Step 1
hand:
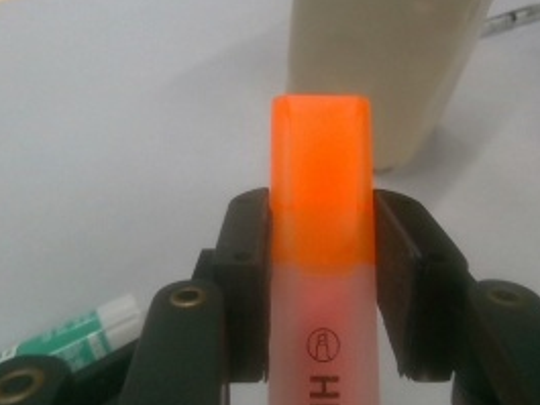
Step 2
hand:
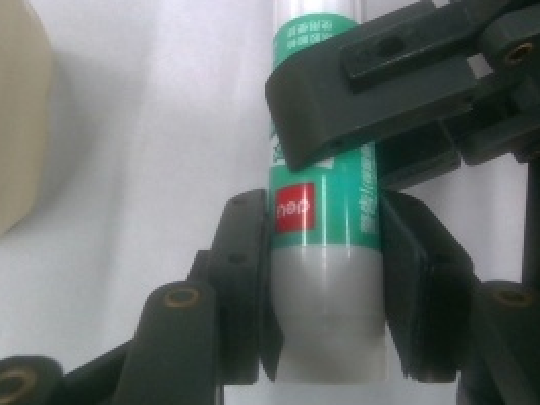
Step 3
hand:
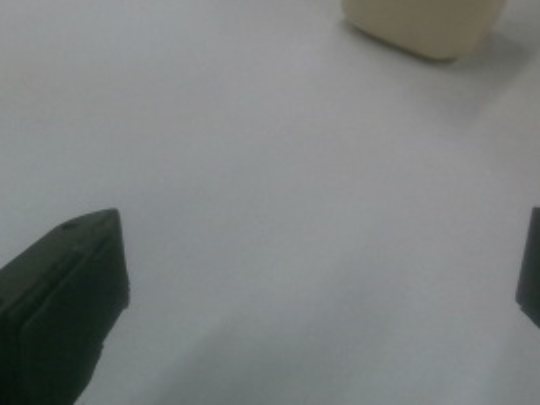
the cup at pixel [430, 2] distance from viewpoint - 218 millimeters
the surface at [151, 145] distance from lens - 187 millimeters
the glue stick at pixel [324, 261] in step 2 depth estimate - 82 millimeters
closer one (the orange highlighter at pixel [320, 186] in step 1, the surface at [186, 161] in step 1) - the orange highlighter at pixel [320, 186] in step 1
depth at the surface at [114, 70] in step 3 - 219 millimeters
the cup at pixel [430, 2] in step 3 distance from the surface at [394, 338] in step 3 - 169 millimeters
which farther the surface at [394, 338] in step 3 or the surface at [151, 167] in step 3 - the surface at [151, 167] in step 3
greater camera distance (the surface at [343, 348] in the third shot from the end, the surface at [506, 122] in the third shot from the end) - the surface at [506, 122] in the third shot from the end
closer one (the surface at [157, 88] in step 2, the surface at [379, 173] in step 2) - the surface at [379, 173] in step 2
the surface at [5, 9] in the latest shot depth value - 250 millimeters
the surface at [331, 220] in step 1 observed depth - 85 millimeters
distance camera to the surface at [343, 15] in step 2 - 93 millimeters
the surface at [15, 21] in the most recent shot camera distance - 242 millimeters
